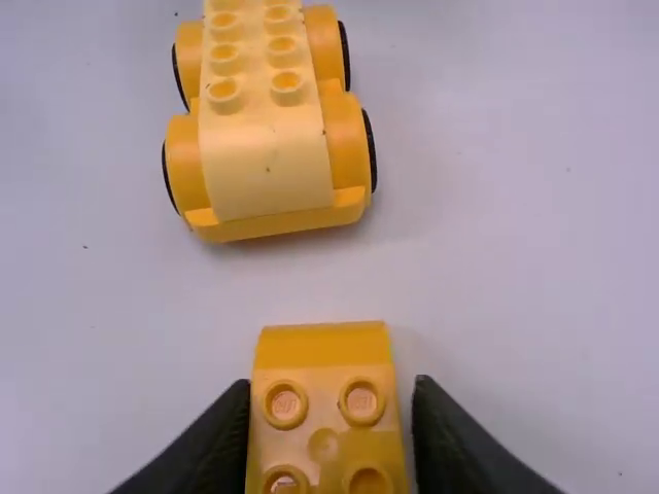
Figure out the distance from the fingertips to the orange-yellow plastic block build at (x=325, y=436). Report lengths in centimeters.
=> 1.5
